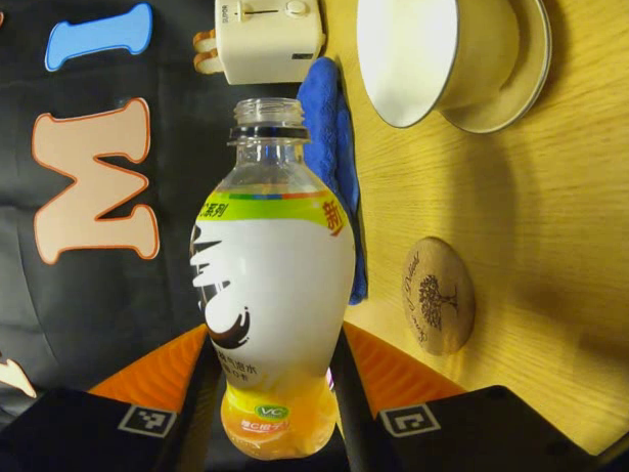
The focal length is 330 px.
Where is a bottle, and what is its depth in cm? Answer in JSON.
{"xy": [271, 250], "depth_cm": 9.1}
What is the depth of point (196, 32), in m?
0.662
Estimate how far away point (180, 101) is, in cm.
64.9
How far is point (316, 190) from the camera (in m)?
0.104
